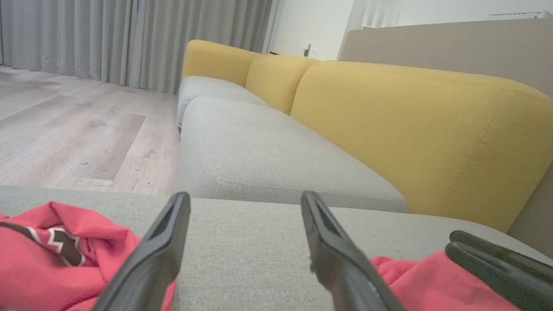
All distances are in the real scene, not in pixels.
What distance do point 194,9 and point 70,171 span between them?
2.708 m

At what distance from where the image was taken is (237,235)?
0.319 meters

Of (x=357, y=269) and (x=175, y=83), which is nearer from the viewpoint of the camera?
(x=357, y=269)

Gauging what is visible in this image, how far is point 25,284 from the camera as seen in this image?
0.453 ft

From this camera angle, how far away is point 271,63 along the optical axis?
211.0cm

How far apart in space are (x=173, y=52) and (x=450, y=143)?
3187mm

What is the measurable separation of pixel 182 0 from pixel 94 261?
139.00 inches

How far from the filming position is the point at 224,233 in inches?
12.49

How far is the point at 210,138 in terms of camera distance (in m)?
0.793

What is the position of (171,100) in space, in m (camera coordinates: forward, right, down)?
(2.876, -1.087, -0.576)

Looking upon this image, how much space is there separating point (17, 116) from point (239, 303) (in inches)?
76.98

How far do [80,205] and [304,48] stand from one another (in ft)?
7.673

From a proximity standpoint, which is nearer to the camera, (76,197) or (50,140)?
(76,197)

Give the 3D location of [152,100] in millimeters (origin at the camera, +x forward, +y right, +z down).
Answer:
(2690, -1211, -545)

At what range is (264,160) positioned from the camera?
0.684 meters

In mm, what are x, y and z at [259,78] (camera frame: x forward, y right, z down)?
(2339, -144, -622)

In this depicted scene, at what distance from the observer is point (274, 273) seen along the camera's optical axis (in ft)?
0.881

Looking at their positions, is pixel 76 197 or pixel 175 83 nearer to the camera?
pixel 76 197

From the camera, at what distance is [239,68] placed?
8.757 ft

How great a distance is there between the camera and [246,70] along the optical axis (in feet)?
8.808

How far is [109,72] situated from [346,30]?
2615 mm

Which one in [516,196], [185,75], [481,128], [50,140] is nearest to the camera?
[481,128]

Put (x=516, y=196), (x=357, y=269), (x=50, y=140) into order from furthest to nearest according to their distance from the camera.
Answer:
(x=50, y=140), (x=516, y=196), (x=357, y=269)
